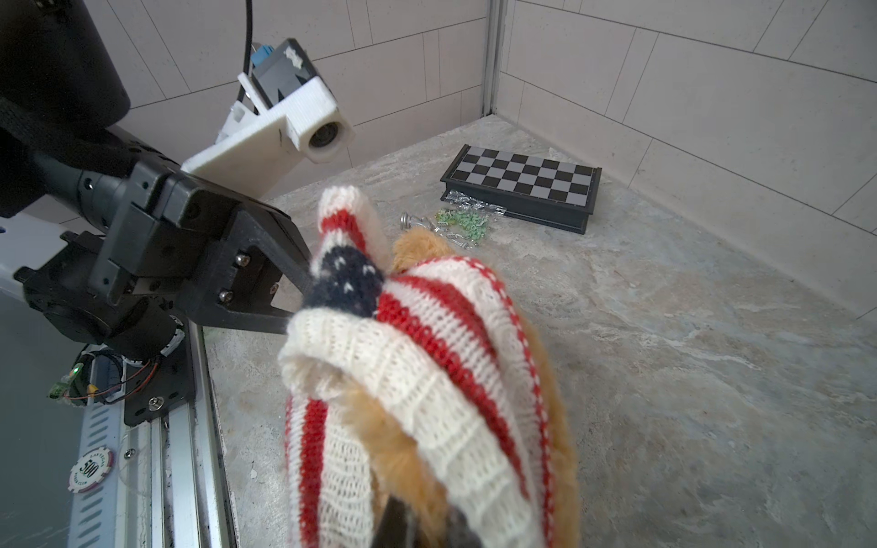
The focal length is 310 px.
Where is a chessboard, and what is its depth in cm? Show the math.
Location: (546, 191)
Endpoints: (445, 171), (595, 201)
Size in pixels = sqrt((595 - 445)^2 + (201 - 171)^2) = 153 px
True size ≈ 24.8 cm
Depth = focal length * true size / size in pixels = 310 * 24.8 / 153 = 50.2 cm
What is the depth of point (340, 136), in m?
0.18
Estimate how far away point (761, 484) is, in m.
0.28
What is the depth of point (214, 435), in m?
0.35
